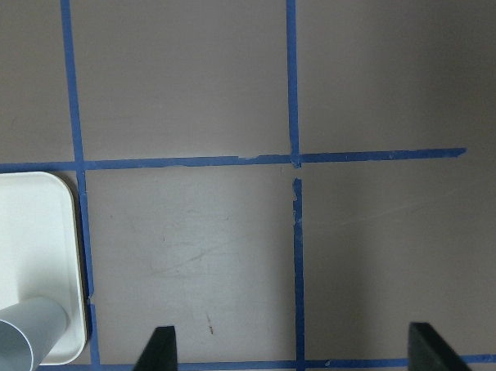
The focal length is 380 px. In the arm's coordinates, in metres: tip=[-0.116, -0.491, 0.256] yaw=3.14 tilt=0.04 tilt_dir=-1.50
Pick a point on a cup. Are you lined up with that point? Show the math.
Cup: at (32, 325)
Going straight down, the gripper lands at: (274, 231)
Error right in the image ≈ -0.244 m
Error up in the image ≈ -0.080 m
Image right, in the arm's axes = (cos(yaw), sin(yaw)) = (cos(3.14), sin(3.14)) = (-1.000, 0.002)
Image up, in the arm's axes = (-sin(yaw), cos(yaw)) = (-0.002, -1.000)
Move = error right * image right + error up * image up = -0.244 * (-1.000, 0.002) + (-0.080) * (-0.002, -1.000) = (0.244, 0.080) m
Goal = tip + move = (-0.116, -0.491) + (0.244, 0.080) = (0.128, -0.411) m
Length of the move = sqrt(0.244^2 + 0.080^2) = 0.257 m
Lined up (within 0.02 m)? 0.257 >= 0.02, so no
